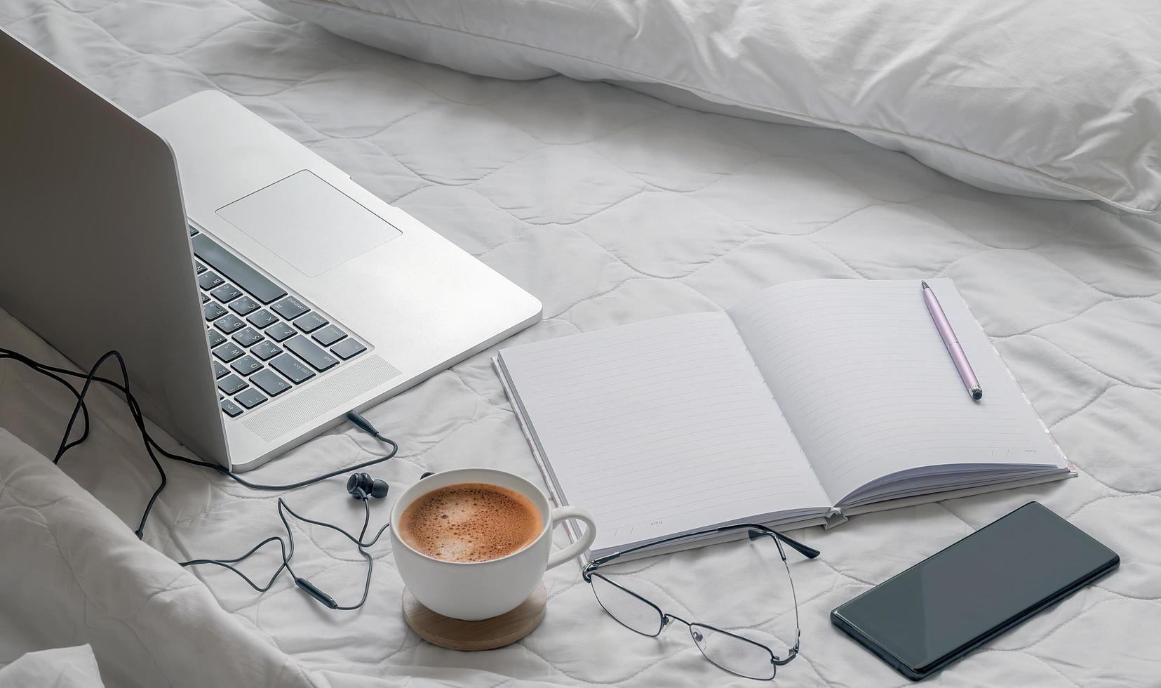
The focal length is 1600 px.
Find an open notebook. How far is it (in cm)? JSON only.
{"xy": [774, 414], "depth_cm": 93.5}
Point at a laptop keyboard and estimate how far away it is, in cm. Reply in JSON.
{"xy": [262, 331], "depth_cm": 96.0}
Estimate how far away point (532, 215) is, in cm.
110.5
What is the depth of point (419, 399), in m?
0.944
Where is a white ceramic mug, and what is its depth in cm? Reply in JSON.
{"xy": [484, 576], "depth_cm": 77.2}
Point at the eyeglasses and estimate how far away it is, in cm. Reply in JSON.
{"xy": [700, 632], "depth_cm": 81.9}
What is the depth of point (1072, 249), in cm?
108.5
